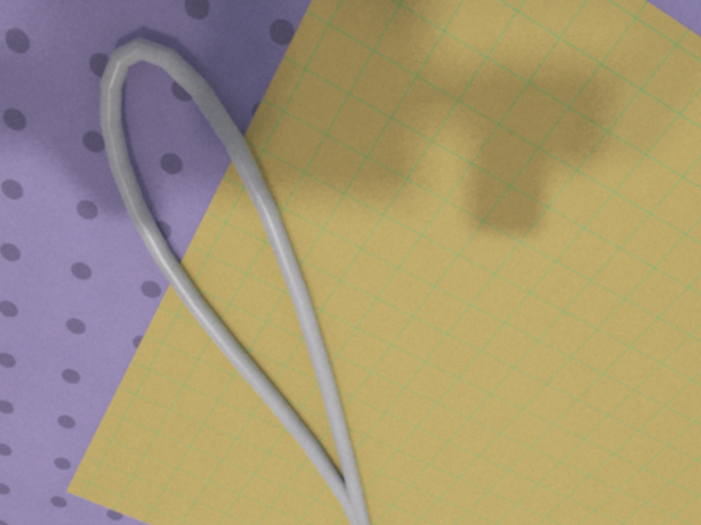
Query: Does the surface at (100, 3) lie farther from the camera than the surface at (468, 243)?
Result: No.
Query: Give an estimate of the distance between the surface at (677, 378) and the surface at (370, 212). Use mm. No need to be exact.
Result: 102 mm.
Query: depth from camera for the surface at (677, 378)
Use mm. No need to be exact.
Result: 194 mm.
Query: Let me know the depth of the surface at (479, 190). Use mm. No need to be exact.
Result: 169 mm.
